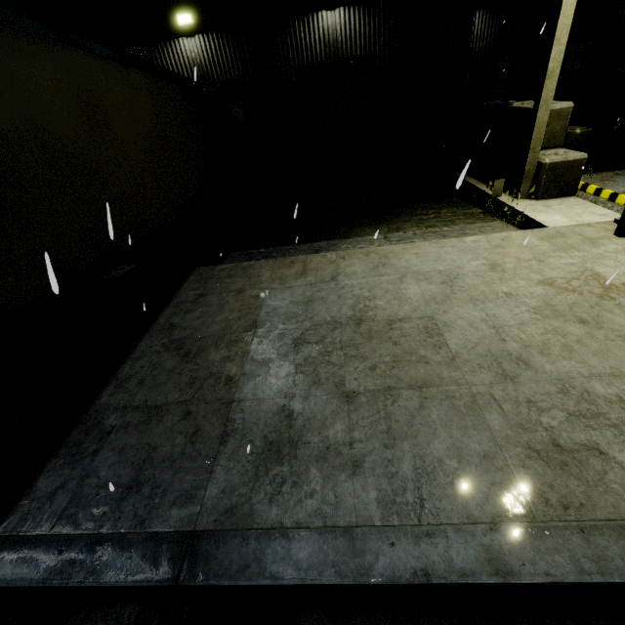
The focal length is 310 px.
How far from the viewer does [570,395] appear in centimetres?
295

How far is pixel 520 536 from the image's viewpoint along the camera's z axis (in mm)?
2092

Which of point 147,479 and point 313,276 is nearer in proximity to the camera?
point 147,479

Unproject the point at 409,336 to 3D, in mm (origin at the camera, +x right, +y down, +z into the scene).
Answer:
(1227, 302, 3947)

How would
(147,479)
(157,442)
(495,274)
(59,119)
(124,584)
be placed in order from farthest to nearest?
(495,274), (59,119), (157,442), (147,479), (124,584)

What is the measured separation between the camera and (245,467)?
2.79 metres

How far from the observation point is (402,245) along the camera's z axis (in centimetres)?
622

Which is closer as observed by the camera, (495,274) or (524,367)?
(524,367)

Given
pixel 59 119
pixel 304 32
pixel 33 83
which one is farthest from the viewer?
pixel 304 32

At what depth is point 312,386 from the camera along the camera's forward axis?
11.4 ft

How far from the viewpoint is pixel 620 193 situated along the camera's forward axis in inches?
273

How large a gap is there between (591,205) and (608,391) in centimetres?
648

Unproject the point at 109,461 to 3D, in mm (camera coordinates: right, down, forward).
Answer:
(-1964, 1444, 3029)

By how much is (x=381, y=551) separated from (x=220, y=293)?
14.8ft

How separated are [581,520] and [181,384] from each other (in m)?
3.85

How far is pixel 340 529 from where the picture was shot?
2.27m

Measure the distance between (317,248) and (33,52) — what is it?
19.4 ft

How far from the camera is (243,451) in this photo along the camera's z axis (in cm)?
292

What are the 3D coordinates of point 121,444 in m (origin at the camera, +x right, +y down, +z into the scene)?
(-1.94, 1.34, 3.17)

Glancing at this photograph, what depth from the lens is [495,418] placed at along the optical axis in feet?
9.37

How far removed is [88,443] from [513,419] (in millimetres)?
4176

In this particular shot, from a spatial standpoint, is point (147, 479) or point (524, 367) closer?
point (147, 479)

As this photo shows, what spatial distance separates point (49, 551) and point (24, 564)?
0.16m
